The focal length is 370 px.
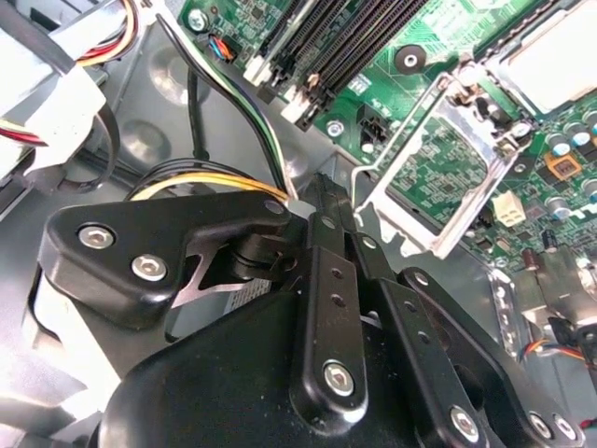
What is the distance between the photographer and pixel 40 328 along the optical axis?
0.082 meters

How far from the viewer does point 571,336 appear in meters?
0.190

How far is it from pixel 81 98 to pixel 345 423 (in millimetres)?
107

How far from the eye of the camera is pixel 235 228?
0.103 meters

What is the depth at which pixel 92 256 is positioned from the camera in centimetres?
7.1

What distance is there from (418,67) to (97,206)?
127 mm

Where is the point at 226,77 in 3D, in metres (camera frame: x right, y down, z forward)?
(-0.031, -0.063, 0.162)

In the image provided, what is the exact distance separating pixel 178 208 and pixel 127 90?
12.4 cm

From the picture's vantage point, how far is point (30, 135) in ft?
0.407

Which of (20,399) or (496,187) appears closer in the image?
(20,399)

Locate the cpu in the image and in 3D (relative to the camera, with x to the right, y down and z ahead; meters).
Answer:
(555, 56), at (0.091, -0.058, 0.129)

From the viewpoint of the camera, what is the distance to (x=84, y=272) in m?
0.069

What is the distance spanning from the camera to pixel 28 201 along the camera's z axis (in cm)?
17.9

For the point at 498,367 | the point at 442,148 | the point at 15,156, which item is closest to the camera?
the point at 498,367

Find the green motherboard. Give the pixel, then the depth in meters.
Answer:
[457,38], 0.137 meters

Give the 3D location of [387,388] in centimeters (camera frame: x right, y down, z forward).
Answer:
(1.8, 3.4, 7.5)

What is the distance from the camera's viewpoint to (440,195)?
193mm

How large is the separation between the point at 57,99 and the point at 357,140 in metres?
0.122

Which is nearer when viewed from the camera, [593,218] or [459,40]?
[459,40]
